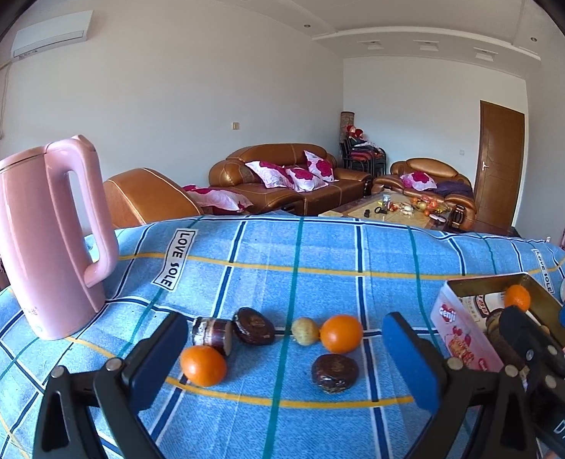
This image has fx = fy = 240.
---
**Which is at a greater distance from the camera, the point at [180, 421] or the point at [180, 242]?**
the point at [180, 242]

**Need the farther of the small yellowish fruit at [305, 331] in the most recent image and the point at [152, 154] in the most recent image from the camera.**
the point at [152, 154] in the most recent image

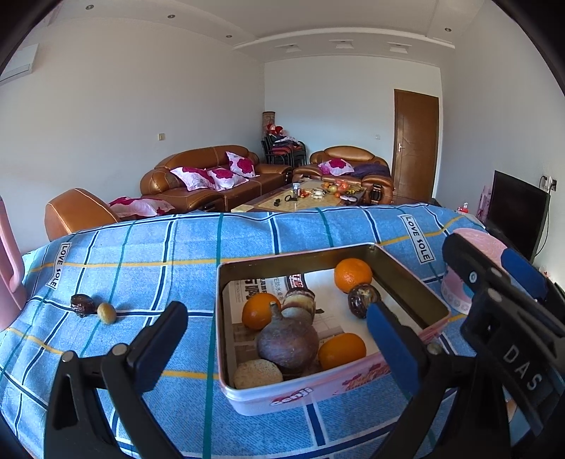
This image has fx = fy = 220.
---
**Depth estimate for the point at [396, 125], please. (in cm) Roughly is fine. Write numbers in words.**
three hundred nine centimetres

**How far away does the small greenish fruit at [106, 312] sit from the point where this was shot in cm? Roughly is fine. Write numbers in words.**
eighteen centimetres

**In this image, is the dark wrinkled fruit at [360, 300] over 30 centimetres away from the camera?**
no

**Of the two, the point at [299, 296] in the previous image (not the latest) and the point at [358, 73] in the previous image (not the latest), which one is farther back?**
the point at [358, 73] in the previous image (not the latest)

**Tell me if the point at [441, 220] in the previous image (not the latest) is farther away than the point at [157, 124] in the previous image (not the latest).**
no

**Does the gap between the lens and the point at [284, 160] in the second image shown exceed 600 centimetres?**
no

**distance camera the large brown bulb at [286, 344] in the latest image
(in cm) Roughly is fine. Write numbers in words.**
fourteen centimetres

